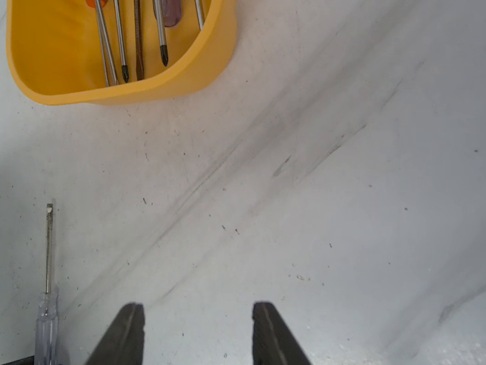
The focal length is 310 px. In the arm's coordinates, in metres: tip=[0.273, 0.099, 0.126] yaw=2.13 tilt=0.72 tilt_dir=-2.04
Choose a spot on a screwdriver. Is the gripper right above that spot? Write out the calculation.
Screwdriver: pixel (49, 288)
Where the gripper would land: (272, 253)
Offset right in the picture ≈ -0.192 m
Offset up in the picture ≈ -0.044 m
Picture right, in the arm's axes = (cos(yaw), sin(yaw)) = (cos(2.13), sin(2.13)) = (-0.531, 0.848)
Picture up, in the arm's axes = (-sin(yaw), cos(yaw)) = (-0.848, -0.531)
Move = offset right × picture right + offset up × picture up = -0.192 × (-0.531, 0.848) + (-0.044) × (-0.848, -0.531) = (0.139, -0.139) m
Goal = tip + move = (0.273, 0.099) + (0.139, -0.139) = (0.412, -0.040) m
Length of the move = √(0.139² + (-0.139)²) = 0.197 m
Lined up (within 0.02 m)? 0.197 ≥ 0.02, so no
